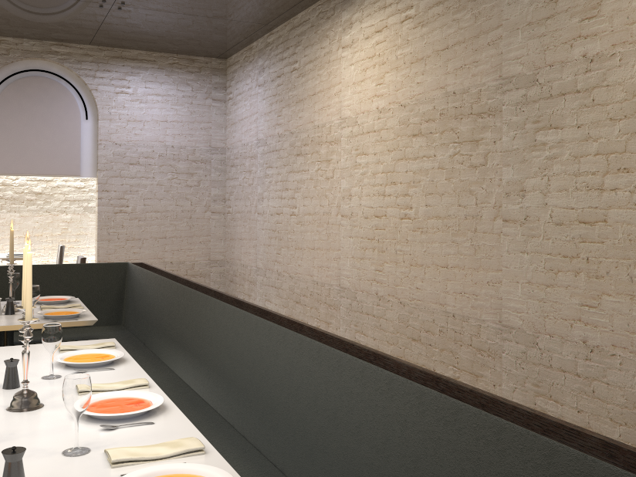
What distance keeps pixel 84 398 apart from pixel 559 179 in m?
3.37

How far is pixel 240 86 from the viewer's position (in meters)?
10.1

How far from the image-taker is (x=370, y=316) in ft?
22.0

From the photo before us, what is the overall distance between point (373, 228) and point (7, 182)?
6950 mm

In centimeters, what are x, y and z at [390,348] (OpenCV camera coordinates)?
(67, 101, 638)

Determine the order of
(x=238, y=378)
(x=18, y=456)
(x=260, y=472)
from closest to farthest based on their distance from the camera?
(x=18, y=456) → (x=260, y=472) → (x=238, y=378)

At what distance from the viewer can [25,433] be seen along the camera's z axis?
7.48 ft

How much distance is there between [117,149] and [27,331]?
26.5 ft

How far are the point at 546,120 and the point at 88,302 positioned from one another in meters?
4.11

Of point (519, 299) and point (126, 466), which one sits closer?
point (126, 466)

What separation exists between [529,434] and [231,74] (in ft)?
31.4

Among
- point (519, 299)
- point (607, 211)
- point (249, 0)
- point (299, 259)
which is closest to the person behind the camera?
point (607, 211)

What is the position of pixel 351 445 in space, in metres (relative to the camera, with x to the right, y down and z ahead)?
(0.11, 0.69, 2.31)

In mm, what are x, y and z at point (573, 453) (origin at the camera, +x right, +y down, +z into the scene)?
(534, 448, 1461)

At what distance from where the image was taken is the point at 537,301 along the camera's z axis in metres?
4.64

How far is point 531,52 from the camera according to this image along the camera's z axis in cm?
462

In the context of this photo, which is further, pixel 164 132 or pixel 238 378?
pixel 164 132

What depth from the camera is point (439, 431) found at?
1.88 metres

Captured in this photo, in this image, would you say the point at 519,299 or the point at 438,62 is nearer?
the point at 519,299

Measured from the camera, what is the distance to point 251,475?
2762 mm

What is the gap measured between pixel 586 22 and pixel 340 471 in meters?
3.21

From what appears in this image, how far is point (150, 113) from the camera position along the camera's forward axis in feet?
33.6

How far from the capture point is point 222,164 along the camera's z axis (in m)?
10.8
